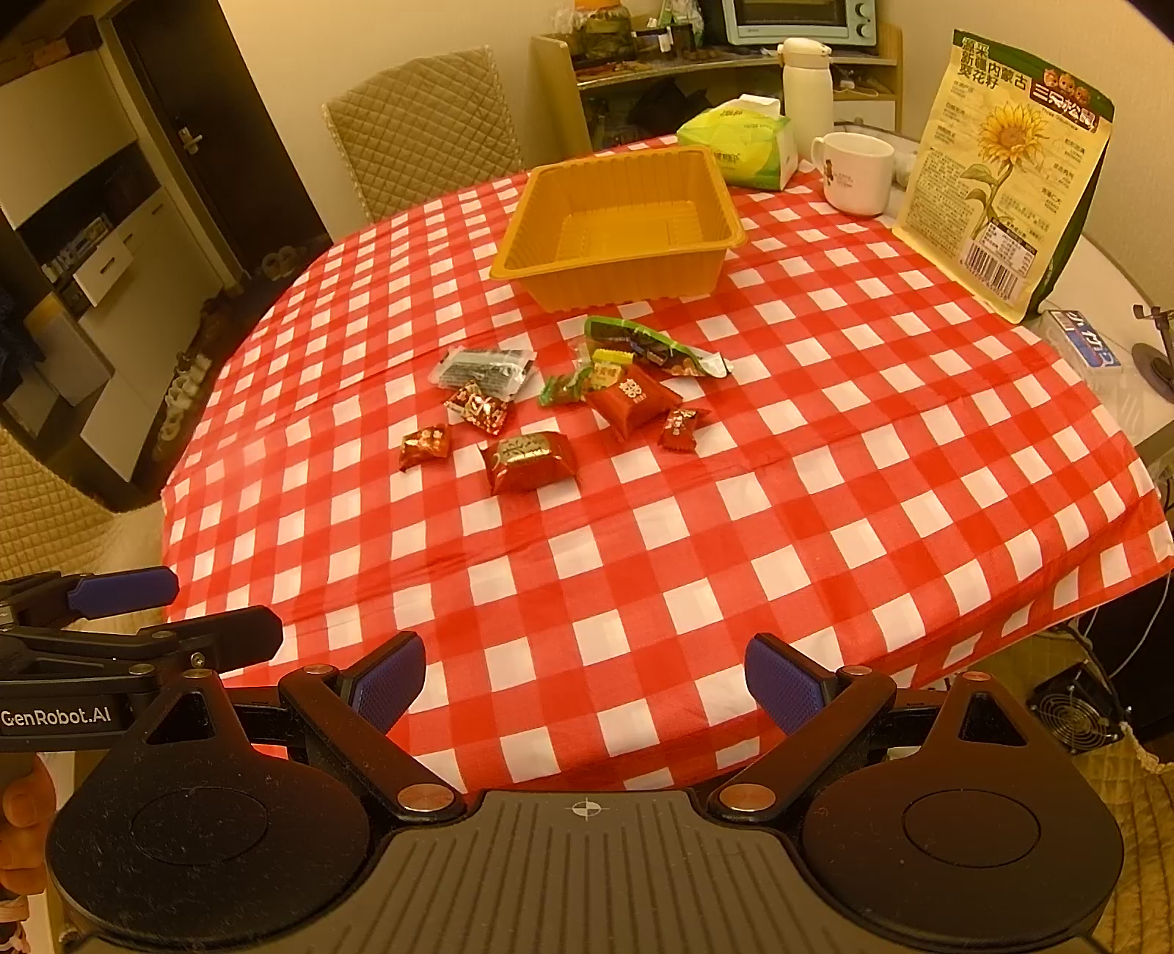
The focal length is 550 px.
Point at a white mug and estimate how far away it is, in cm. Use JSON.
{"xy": [855, 172], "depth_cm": 46.3}
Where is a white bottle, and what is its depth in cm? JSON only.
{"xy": [805, 84], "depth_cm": 51.4}
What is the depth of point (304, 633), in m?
0.345
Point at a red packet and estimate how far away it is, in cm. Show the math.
Location: (529, 459)
Edges: (486, 471), (573, 451)
Apparent size = √((573 − 486)² + (471 − 451)²) = 89 px
Actual size ≈ 6.1 cm
Depth = focal length × actual size ÷ apparent size = 550 × 6.1 ÷ 89 = 37.7 cm
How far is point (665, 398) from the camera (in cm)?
38.6
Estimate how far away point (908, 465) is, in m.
0.326
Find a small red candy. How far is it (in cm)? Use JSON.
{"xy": [425, 446], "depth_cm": 40.2}
